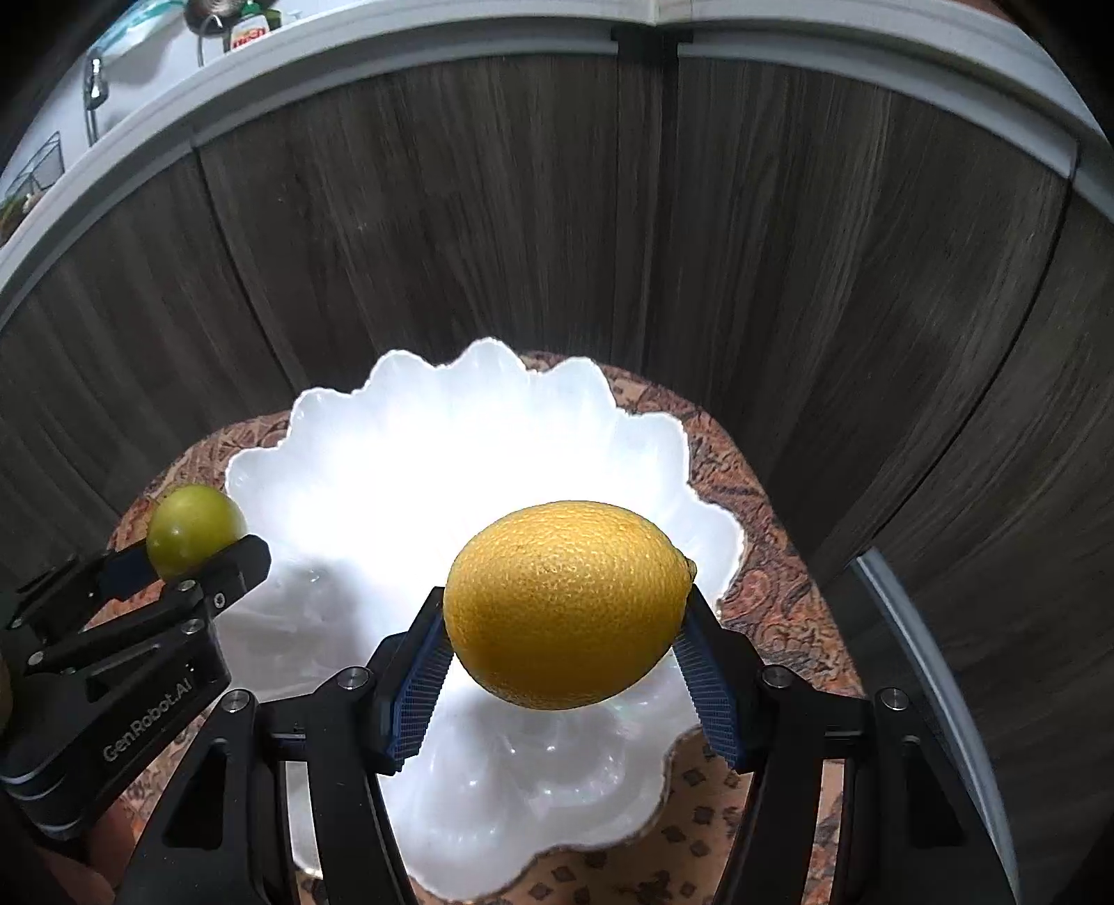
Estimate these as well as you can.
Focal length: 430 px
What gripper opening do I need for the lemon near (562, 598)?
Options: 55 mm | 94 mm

55 mm

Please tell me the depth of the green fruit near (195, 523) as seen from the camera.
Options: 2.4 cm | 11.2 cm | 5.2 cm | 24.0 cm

11.2 cm

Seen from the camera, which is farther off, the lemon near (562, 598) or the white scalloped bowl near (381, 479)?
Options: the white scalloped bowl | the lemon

the white scalloped bowl

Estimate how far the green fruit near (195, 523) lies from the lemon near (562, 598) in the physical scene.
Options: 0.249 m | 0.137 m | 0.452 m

0.137 m

